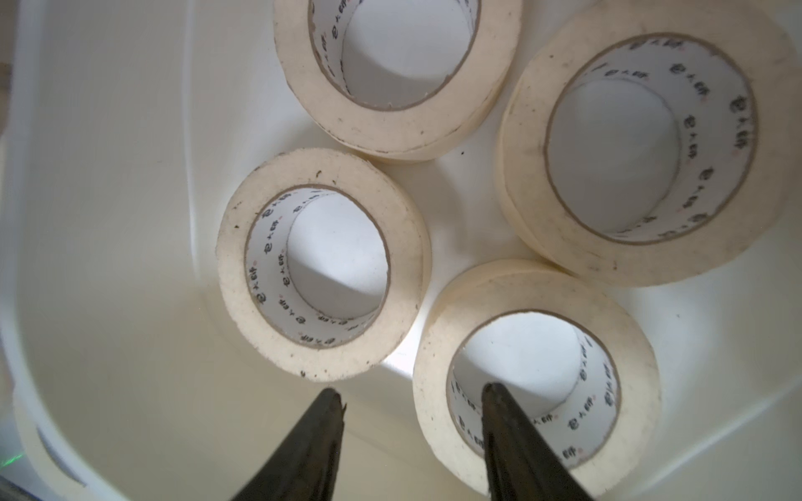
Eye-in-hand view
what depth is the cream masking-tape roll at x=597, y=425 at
14.5 cm
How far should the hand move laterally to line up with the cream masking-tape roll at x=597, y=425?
right by 9.9 cm
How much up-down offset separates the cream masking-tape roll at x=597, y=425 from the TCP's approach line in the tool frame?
down by 5.4 cm
